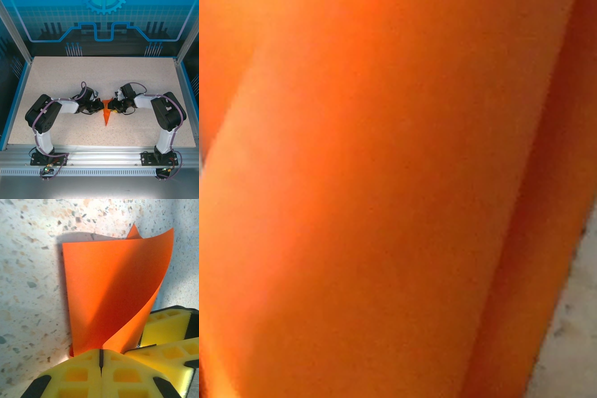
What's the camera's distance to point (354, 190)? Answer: 84 mm.
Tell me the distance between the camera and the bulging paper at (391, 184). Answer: 80 mm.
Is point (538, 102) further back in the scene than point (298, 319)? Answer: No.
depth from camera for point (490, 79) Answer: 70 mm.
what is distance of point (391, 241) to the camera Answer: 83 mm.
